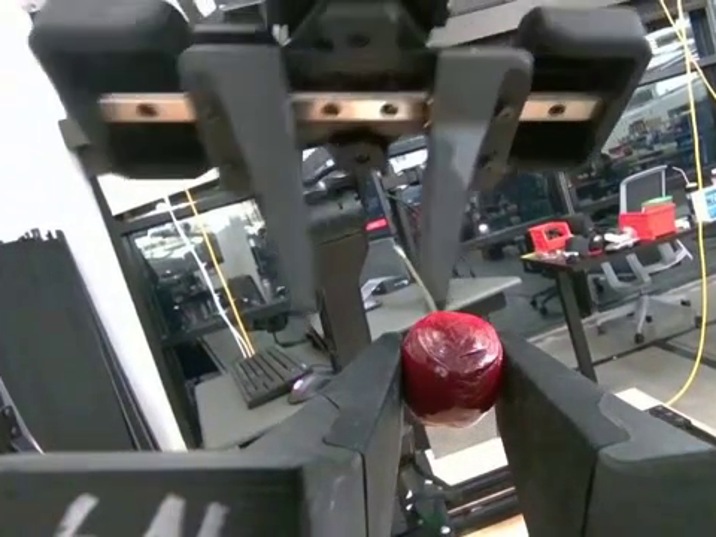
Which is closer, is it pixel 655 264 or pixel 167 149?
pixel 167 149

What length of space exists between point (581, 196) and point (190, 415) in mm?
3421

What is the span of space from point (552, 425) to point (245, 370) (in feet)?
4.45

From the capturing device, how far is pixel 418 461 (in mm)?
625

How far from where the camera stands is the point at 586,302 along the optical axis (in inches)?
146.90

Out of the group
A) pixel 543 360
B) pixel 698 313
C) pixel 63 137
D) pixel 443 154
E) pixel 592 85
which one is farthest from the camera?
pixel 63 137

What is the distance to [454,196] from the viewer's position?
13.4 centimetres

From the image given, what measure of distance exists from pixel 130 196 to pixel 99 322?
2.991ft

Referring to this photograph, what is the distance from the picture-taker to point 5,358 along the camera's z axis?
272.9 cm

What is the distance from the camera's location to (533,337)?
364.7cm

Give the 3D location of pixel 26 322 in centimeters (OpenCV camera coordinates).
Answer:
(-184.6, 30.5, 288.8)

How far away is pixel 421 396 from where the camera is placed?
0.09 m

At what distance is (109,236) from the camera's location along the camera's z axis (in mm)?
3480

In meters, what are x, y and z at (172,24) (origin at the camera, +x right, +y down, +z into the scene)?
(-0.054, -0.071, 0.146)

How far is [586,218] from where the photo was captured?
2634 millimetres

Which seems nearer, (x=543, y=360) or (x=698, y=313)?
(x=543, y=360)

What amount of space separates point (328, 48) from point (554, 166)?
0.10 m

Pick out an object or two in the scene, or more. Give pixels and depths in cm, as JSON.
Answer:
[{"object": "red strawberry", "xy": [452, 366], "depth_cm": 8.7}]
